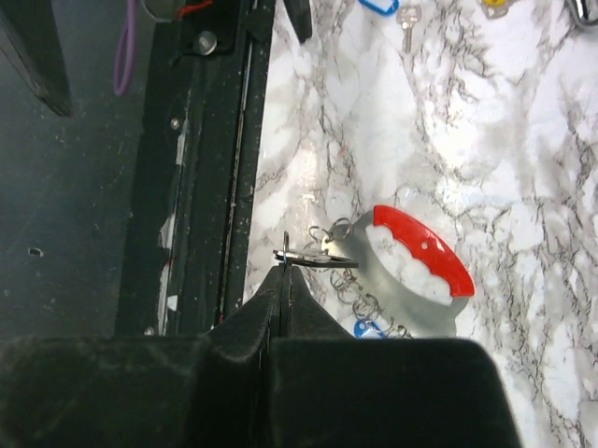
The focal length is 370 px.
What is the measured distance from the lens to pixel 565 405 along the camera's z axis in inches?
11.64

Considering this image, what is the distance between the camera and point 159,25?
1.483ft

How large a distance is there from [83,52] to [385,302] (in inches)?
19.45

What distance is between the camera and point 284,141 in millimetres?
391

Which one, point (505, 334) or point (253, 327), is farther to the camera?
point (505, 334)

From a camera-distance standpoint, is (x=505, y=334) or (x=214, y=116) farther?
(x=214, y=116)

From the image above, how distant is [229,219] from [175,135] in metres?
0.122

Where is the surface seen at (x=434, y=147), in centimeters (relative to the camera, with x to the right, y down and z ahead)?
(12.8, -7.6, 35.0)

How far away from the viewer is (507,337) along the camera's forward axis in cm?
31.3

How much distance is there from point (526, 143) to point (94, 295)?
1.583 feet

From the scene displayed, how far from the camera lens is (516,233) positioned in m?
0.322

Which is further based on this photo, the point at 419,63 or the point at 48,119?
the point at 48,119

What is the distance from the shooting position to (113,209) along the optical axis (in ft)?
1.427

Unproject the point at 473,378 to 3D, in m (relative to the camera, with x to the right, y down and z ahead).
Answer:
(0.015, 0.013, 0.032)

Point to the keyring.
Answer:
(342, 228)

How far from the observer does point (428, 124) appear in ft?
1.162

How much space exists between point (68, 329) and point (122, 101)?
0.283 metres

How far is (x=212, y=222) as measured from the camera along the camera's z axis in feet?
1.320
